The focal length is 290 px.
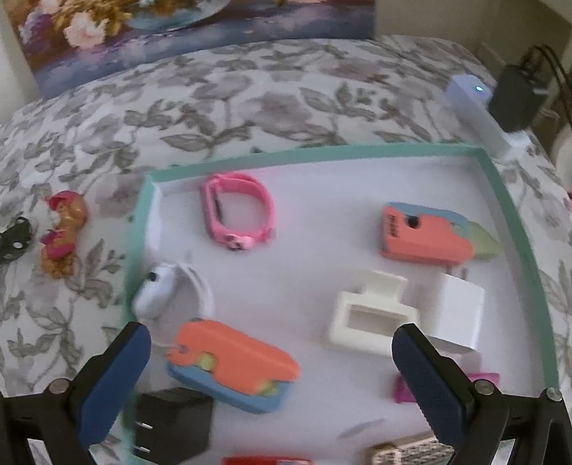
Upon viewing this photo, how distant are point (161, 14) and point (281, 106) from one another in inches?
10.07

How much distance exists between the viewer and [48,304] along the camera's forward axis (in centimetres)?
19.5

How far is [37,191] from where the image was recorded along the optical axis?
259 millimetres

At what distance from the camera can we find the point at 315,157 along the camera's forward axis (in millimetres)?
218

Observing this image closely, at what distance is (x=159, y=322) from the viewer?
0.184 m

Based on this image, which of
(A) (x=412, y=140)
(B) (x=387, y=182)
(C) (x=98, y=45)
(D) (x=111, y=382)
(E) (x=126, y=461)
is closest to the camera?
(D) (x=111, y=382)

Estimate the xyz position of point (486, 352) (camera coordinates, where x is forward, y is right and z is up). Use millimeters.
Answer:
(161, 146, -85)

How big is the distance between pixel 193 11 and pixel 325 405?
477 mm

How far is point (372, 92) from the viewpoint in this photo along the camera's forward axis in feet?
0.949

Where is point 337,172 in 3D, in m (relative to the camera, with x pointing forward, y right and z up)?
(0.233, 0.042, 0.049)

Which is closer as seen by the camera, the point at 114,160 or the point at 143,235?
the point at 143,235

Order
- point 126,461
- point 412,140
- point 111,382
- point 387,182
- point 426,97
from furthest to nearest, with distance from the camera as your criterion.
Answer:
point 426,97, point 412,140, point 387,182, point 126,461, point 111,382

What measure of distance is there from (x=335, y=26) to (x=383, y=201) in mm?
301

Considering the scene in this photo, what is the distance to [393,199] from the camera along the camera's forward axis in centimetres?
22.1

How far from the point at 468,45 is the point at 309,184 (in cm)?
51.1

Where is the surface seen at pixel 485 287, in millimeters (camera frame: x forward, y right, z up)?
(183, 155, -41)

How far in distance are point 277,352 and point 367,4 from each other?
44.1 centimetres

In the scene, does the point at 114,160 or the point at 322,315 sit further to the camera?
the point at 114,160

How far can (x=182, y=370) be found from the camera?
13.9cm

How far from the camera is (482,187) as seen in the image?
0.723 feet

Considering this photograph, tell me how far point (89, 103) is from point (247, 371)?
0.426 metres

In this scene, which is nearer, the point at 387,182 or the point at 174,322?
the point at 174,322

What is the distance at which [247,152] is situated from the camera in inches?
9.98
